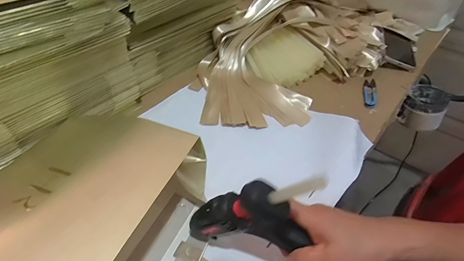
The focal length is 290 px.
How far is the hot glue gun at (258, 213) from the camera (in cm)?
30.8
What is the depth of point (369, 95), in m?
0.621
